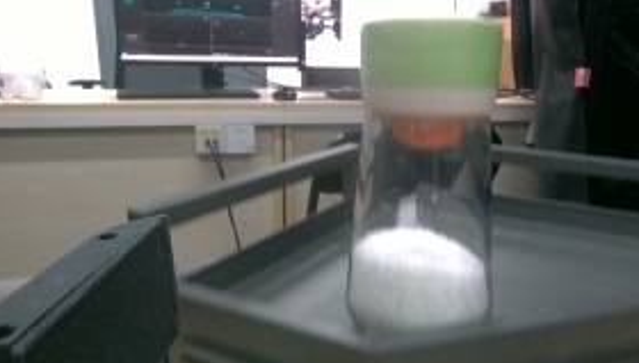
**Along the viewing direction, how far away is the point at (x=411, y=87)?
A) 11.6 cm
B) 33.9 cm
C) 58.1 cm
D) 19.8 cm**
D) 19.8 cm

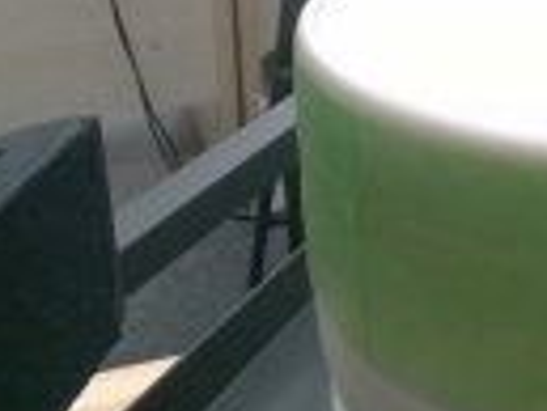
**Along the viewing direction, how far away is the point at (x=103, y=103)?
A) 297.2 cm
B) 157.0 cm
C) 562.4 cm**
B) 157.0 cm

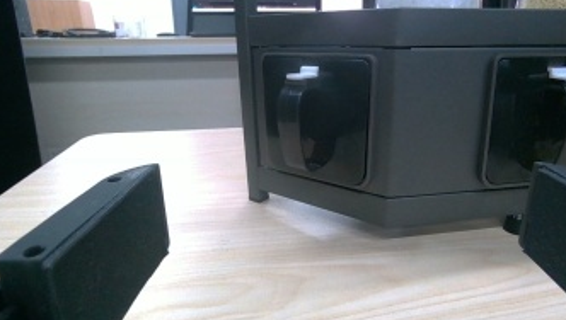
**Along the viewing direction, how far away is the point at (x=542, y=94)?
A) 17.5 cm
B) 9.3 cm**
A) 17.5 cm

